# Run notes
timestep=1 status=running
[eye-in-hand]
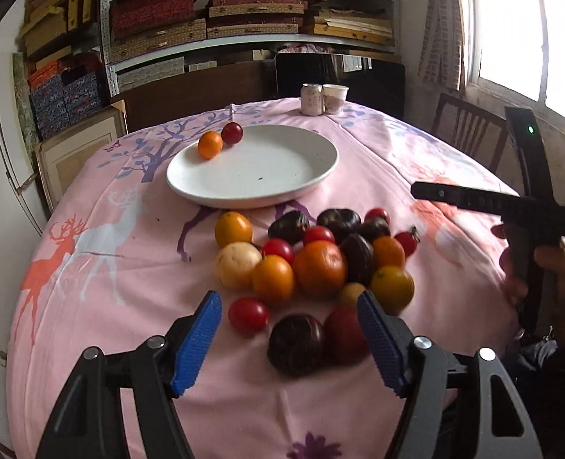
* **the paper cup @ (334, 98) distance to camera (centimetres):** 59
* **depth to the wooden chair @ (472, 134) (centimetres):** 72
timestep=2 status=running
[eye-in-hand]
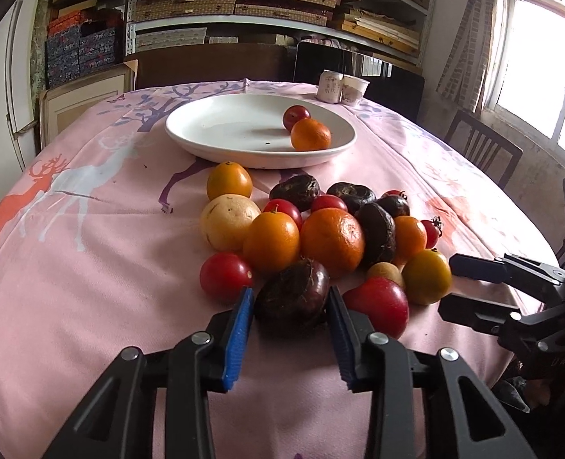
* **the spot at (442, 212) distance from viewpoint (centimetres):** 24
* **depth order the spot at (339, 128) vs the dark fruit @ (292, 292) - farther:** spot at (339, 128)
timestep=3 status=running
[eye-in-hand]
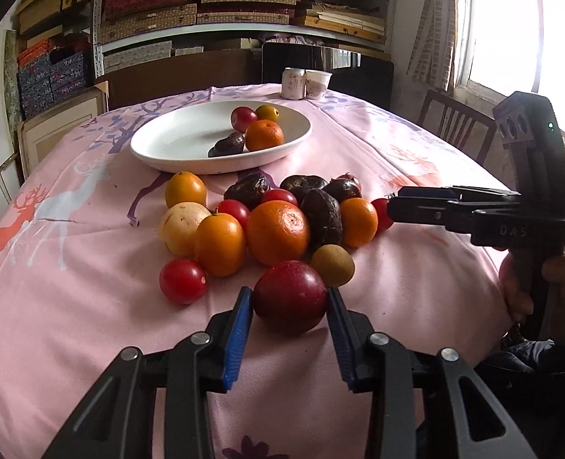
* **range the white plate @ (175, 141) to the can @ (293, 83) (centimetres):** 40
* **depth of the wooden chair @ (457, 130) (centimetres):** 75
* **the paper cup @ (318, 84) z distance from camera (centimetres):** 57
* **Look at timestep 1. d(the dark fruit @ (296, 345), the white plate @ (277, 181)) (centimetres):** 24
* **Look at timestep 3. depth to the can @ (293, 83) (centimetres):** 56
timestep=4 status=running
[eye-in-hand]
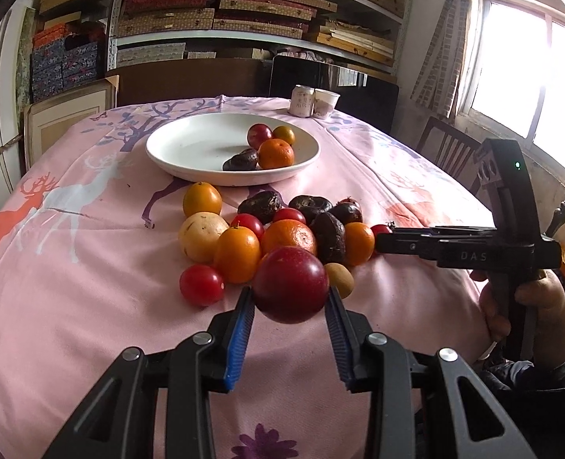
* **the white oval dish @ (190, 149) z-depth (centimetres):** 34
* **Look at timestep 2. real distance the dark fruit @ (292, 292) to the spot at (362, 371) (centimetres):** 5
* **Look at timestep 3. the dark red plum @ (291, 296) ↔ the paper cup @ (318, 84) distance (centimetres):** 64
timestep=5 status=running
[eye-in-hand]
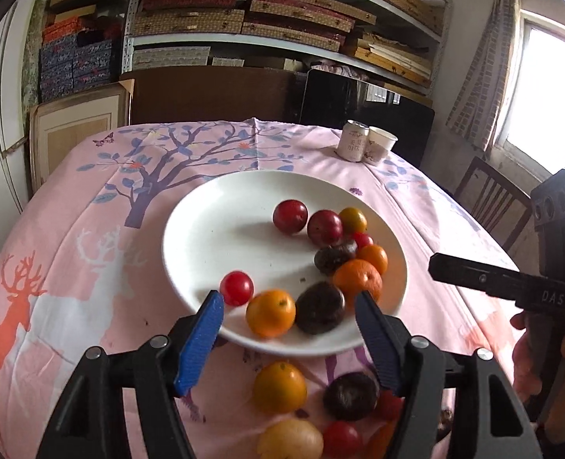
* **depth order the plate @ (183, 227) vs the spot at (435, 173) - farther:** spot at (435, 173)
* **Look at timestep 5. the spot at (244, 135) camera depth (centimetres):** 53
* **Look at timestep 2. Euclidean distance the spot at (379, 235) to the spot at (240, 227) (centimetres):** 9
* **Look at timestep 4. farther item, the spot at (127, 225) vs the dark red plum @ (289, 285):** spot at (127, 225)
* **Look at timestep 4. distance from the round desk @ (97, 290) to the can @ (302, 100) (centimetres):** 64
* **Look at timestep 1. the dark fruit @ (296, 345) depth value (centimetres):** 13
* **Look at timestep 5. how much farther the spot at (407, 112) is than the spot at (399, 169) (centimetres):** 70
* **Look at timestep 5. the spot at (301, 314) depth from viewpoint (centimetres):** 18
